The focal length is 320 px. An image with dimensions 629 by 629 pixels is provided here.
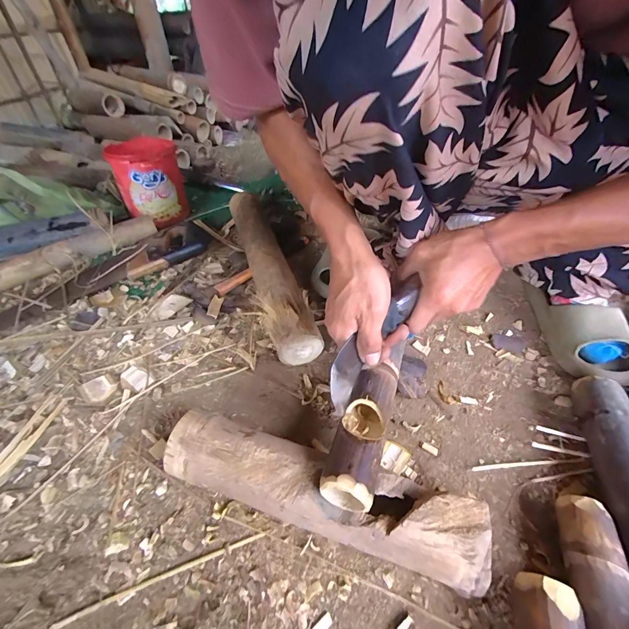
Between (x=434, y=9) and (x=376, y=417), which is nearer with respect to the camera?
(x=434, y=9)

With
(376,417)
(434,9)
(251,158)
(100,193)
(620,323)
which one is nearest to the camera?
(434,9)

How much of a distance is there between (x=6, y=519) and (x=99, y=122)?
117.3 cm

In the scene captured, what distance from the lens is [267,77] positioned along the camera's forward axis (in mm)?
280

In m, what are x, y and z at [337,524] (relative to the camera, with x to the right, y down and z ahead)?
(0.021, 0.191, 0.293)

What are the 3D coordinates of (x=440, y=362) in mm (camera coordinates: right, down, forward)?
(181, 68, 463)

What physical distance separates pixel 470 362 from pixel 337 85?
0.409m

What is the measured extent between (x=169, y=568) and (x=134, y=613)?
37mm

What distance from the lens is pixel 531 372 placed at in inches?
17.76

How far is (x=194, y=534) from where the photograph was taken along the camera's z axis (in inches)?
12.40

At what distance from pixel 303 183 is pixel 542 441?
0.401 meters

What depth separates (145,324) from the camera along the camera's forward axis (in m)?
0.488

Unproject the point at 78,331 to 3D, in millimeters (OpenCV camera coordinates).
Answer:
(-354, 26, 482)

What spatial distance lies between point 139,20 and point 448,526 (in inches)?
89.69

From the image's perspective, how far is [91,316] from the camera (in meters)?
0.503

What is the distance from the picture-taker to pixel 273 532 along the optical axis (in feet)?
1.028

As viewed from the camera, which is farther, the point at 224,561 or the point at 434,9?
the point at 224,561

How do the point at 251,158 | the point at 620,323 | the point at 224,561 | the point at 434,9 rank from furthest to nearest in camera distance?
1. the point at 251,158
2. the point at 620,323
3. the point at 224,561
4. the point at 434,9

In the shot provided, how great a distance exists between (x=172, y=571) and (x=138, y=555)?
38 millimetres

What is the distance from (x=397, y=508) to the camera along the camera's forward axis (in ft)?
0.998

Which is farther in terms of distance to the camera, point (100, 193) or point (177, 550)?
point (100, 193)

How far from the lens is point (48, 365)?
0.449 meters

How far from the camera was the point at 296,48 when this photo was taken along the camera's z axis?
0.576 feet
